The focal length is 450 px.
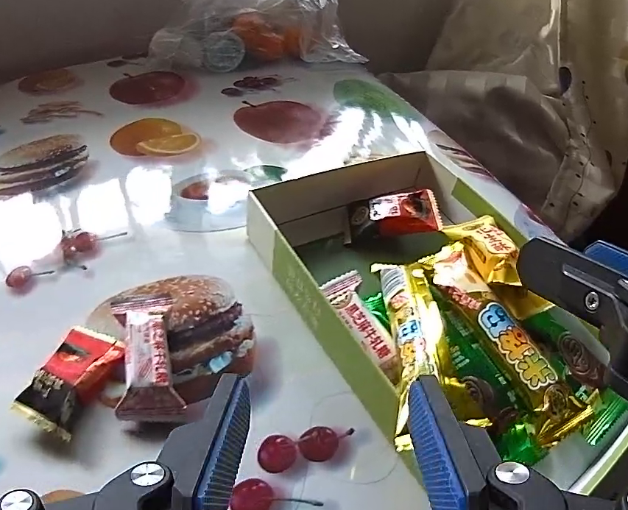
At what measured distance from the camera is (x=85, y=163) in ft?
1.093

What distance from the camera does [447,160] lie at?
0.389 m

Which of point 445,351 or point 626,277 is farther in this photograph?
point 445,351

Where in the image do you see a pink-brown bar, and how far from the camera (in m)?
[149,360], 0.203 m

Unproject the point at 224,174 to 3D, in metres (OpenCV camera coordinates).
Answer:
(-0.069, -0.062, 0.340)

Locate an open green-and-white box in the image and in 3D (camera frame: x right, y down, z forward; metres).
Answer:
(306, 287), at (-0.004, 0.017, 0.234)

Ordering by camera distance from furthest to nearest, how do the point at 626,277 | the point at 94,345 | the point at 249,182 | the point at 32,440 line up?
the point at 249,182 > the point at 94,345 > the point at 32,440 > the point at 626,277

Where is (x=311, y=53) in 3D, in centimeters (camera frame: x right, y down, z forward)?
(-0.3, -22.5, 47.0)

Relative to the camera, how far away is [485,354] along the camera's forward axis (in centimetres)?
23.0

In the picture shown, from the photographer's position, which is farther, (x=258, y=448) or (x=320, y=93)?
(x=320, y=93)

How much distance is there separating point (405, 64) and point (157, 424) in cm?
71.3

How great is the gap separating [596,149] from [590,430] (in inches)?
20.69

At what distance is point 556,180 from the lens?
612 mm

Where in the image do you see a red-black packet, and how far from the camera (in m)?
[67,379], 0.189 m

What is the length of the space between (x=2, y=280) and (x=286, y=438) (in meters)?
0.204

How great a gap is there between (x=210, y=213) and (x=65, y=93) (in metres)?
0.273

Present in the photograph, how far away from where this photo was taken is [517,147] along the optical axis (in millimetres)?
619

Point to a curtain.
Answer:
[549,0]

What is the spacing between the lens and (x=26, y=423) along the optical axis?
183mm

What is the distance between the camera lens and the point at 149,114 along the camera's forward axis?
1.297 ft

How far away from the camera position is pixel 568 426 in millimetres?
193

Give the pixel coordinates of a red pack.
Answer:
(394, 213)
